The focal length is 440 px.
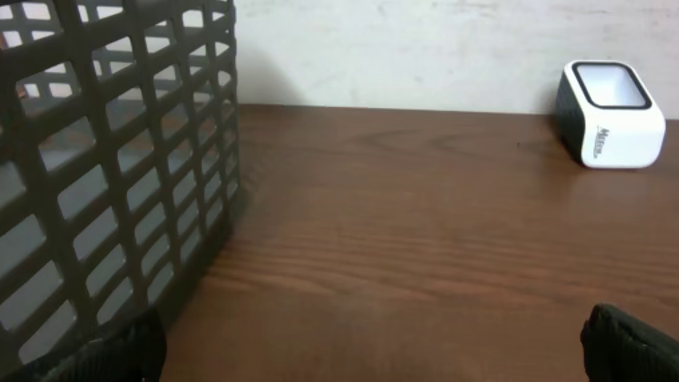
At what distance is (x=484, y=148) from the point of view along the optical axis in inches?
19.81

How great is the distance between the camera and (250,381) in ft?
0.893

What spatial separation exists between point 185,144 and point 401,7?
35.2cm

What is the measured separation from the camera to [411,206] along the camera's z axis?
16.32 inches

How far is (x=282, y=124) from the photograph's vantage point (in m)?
0.568

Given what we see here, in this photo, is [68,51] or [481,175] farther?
[481,175]

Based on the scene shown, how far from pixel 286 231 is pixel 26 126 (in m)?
0.249

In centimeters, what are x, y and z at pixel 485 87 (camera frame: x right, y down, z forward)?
(19.6, -13.9, 56.4)

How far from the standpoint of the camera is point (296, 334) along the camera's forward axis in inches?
11.78

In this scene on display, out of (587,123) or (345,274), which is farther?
(587,123)

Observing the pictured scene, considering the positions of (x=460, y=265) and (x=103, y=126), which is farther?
(x=460, y=265)

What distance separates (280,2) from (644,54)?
1.525ft

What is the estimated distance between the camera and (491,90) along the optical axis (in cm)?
56.4

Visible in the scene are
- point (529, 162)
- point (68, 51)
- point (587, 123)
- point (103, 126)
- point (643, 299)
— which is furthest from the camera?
point (529, 162)

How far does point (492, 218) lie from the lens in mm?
394

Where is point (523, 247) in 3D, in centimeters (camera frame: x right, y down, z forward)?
(15.7, 4.8, 36.0)

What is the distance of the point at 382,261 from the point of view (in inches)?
13.91

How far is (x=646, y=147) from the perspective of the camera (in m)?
0.432

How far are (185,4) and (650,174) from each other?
47.8cm

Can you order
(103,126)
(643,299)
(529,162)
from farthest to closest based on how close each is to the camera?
(529,162), (643,299), (103,126)

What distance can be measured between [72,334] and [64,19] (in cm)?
13.2

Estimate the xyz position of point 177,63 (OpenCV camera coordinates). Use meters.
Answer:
(-0.089, -0.070, 0.243)

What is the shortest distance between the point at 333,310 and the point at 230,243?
0.116 meters
